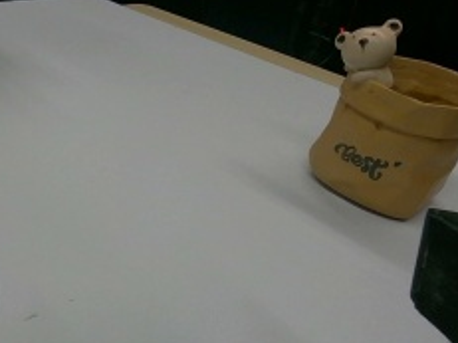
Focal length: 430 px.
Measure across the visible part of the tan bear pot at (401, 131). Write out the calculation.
Actual size ≈ 9.9 cm
Opposite edges: (340, 195), (420, 60)
Size in pixels = sqrt((420 - 340)^2 + (195 - 60)^2) = 157 px
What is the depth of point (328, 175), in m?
0.279
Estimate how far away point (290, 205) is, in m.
0.271
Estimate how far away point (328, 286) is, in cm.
21.7
